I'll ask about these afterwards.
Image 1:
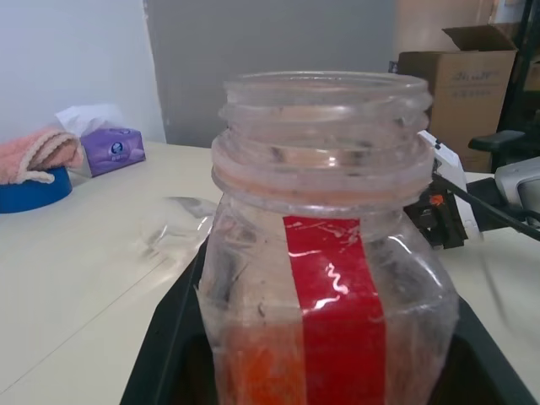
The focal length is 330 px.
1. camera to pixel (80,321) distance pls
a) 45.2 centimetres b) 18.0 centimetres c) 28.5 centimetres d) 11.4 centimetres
c)
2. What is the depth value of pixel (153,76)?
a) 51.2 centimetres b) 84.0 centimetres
b)
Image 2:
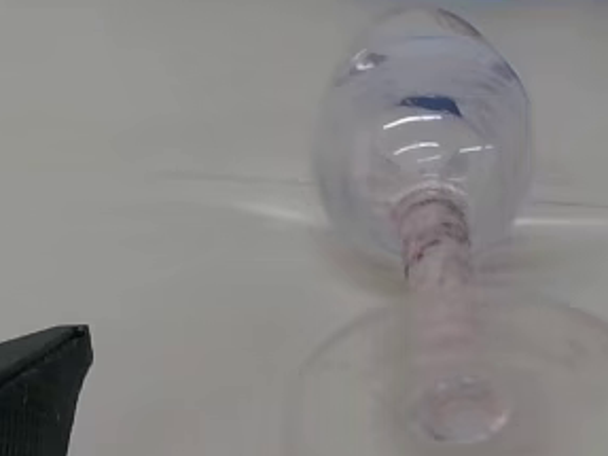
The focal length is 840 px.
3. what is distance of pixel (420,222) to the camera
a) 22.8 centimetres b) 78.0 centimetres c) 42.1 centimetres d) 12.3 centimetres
a)
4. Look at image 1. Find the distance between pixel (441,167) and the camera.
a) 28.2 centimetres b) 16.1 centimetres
a)
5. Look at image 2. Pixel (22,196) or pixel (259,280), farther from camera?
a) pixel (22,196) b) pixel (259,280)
a)
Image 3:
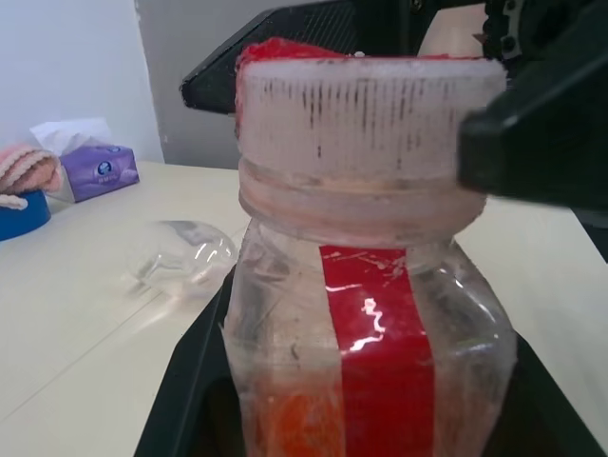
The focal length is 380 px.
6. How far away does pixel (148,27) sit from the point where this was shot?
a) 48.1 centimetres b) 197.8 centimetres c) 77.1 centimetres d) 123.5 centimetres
c)
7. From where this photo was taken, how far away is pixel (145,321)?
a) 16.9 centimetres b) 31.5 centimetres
b)
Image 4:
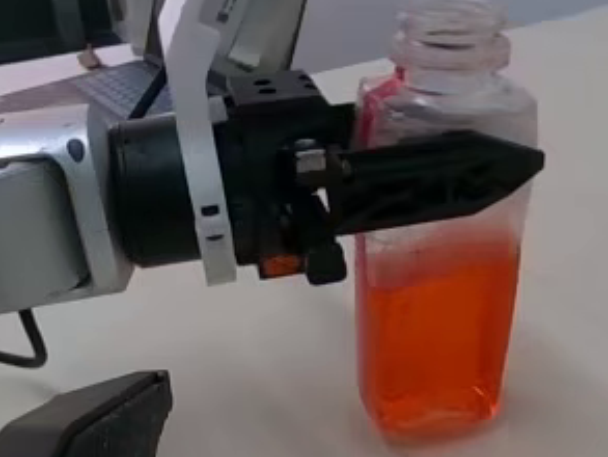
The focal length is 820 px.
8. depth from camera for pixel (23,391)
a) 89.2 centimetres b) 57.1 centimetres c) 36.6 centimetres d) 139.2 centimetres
c)
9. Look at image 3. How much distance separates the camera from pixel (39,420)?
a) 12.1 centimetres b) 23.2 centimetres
b)
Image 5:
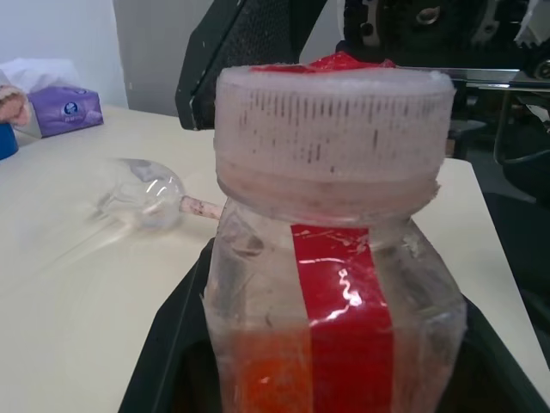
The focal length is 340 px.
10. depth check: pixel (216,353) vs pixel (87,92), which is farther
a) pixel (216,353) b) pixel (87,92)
b)
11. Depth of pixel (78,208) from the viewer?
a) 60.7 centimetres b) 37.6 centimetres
b)
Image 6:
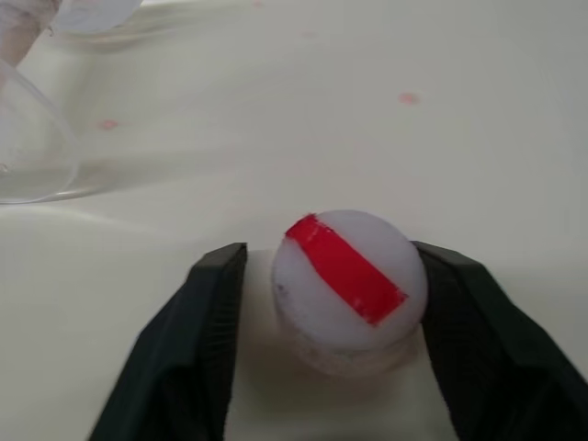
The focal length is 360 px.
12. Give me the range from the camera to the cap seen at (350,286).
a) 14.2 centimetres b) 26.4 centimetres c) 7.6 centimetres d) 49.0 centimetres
c)
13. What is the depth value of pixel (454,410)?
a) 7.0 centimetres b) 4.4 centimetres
a)
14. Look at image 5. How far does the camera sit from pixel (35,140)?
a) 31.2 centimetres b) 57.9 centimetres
b)
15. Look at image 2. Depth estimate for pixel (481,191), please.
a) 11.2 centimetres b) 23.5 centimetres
b)
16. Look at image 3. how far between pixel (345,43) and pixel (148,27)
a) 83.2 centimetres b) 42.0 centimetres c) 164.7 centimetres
a)
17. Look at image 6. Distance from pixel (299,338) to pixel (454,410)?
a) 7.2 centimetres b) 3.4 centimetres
b)
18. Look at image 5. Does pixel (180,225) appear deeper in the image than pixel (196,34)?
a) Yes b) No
a)
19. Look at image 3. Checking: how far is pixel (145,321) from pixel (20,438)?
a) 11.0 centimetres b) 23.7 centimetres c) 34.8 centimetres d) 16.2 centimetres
a)
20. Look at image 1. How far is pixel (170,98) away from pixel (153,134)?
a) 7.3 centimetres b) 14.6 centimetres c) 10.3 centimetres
c)
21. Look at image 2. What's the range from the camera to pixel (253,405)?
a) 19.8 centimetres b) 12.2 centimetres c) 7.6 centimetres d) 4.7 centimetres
a)
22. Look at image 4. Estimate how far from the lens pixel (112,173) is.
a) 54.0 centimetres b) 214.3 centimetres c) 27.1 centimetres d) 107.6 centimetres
c)
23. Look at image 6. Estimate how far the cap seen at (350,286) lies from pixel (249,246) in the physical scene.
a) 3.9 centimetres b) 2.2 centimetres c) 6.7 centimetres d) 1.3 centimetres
a)
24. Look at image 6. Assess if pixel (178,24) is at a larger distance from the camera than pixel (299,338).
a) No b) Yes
b)
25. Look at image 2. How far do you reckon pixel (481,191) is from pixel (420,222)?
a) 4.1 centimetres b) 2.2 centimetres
b)
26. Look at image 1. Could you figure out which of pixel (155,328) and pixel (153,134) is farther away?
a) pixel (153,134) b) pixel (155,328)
a)
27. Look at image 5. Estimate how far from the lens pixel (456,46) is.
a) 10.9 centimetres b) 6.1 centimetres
a)
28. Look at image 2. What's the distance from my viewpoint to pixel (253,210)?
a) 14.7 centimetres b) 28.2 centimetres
b)
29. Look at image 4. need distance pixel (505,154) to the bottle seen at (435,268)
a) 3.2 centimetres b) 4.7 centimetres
b)
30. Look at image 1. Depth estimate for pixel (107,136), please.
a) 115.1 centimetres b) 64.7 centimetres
b)
